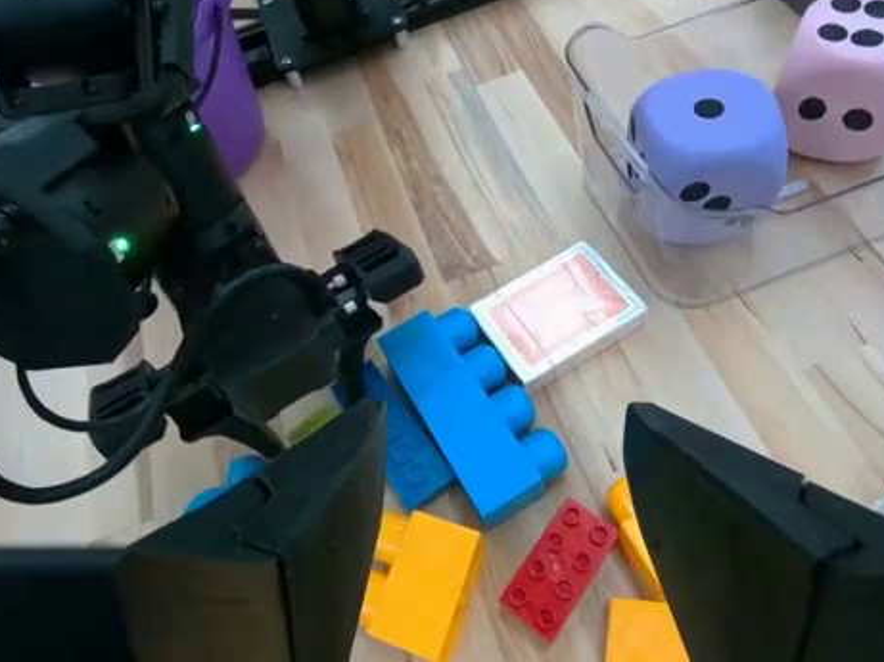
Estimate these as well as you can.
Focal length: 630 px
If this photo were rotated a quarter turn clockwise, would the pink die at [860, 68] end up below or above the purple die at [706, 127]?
below
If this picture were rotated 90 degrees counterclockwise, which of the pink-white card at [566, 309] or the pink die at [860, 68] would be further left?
the pink die
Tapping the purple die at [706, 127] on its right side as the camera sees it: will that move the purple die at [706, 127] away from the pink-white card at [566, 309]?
no
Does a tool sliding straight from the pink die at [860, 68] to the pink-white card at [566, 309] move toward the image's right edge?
no
